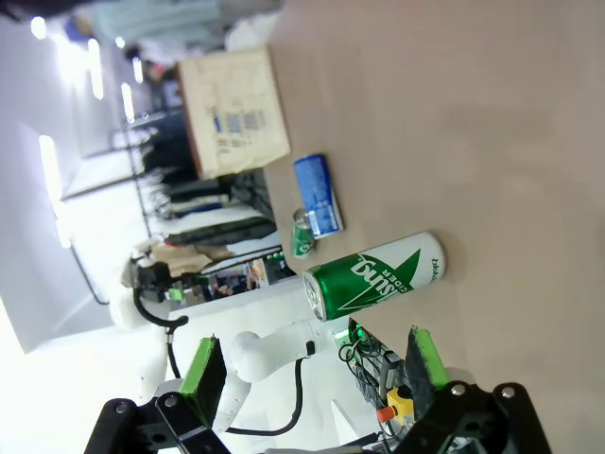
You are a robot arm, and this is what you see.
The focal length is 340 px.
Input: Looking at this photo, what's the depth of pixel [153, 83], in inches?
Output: Pixel [153, 83] sits about 136.5in away.
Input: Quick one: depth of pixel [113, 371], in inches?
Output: 65.6in, roughly.
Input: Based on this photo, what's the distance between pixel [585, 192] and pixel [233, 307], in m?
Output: I get 1.791m.
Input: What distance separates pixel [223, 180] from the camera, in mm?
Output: Pixel [223, 180] sits about 1828mm away.
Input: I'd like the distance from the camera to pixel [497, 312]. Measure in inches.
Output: 10.3in, roughly.
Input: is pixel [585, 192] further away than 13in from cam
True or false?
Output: False.
